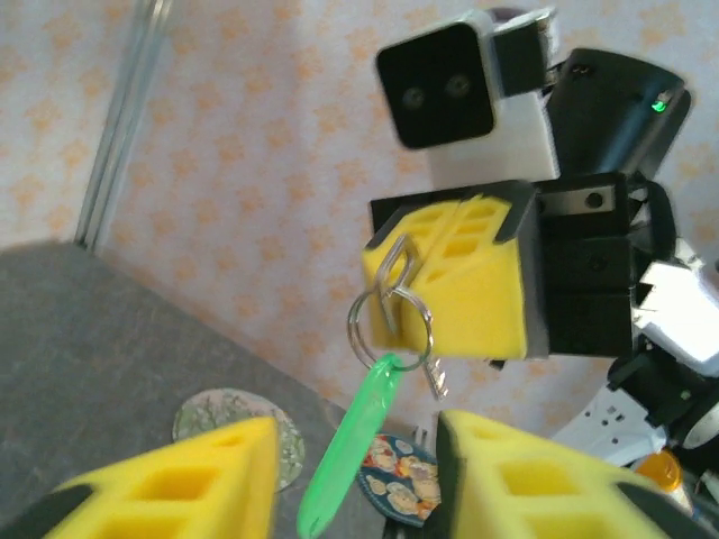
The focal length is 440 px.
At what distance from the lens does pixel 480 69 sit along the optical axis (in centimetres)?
15.7

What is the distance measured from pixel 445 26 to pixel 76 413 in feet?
1.847

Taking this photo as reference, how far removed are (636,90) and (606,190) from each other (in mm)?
77

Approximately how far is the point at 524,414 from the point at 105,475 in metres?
0.794

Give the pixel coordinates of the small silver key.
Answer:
[435, 380]

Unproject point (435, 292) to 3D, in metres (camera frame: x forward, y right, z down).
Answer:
(0.113, 0.021, 0.006)

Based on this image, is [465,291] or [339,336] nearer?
[465,291]

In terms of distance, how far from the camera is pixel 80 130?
2.398 feet

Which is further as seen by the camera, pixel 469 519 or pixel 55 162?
pixel 55 162

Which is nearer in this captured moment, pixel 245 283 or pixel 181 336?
pixel 181 336

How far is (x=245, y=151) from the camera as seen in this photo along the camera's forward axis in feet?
2.490

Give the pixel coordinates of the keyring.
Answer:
[389,323]

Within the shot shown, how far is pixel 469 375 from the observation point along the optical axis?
0.763 metres

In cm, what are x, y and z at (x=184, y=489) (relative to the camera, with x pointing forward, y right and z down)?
(7.3, -2.8, 3.6)

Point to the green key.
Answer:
(351, 455)

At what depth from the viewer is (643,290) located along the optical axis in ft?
0.840

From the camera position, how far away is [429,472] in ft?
2.311

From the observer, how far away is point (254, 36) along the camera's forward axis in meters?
0.707

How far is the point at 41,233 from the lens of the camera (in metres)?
0.766

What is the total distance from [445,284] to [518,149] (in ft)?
0.308
